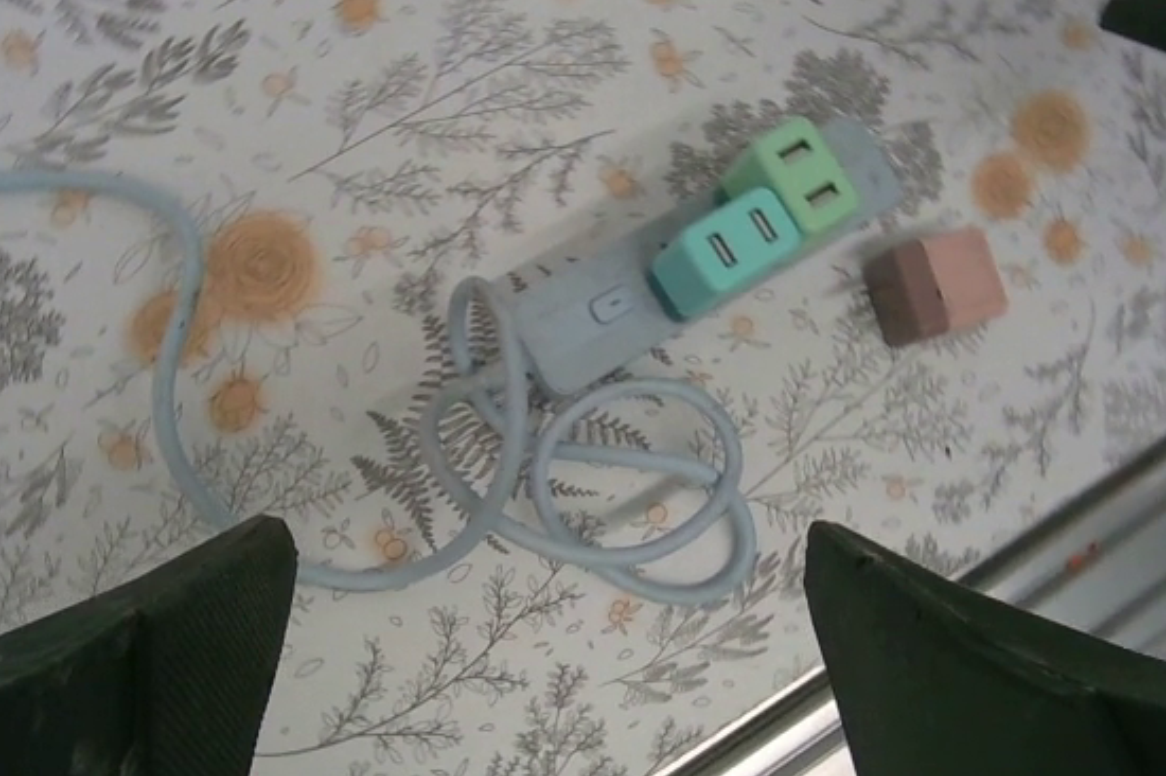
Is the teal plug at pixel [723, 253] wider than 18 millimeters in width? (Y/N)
Y
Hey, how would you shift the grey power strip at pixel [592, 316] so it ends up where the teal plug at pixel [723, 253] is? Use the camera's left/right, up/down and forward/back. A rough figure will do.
43 millimeters to the right; 17 millimeters up; 36 millimeters back
